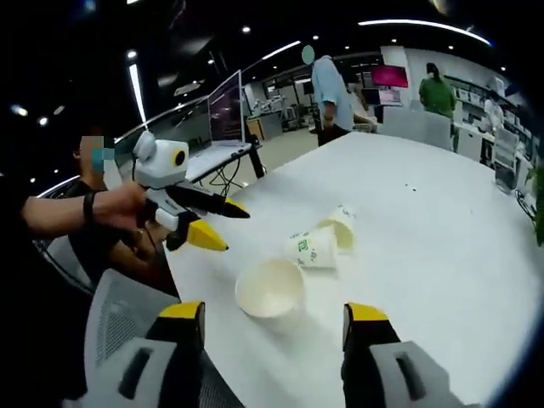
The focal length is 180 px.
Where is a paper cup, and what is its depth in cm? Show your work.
Position in the image: (312, 250)
Endpoints: (310, 231), (310, 267)
Size in pixels = 267 - 231 = 36 px
True size ≈ 5.8 cm
Distance from the camera = focal length × true size / size in pixels = 180 × 5.8 / 36 = 29.0 cm
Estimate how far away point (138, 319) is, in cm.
19.3
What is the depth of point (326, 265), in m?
0.268
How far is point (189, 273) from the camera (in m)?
0.364
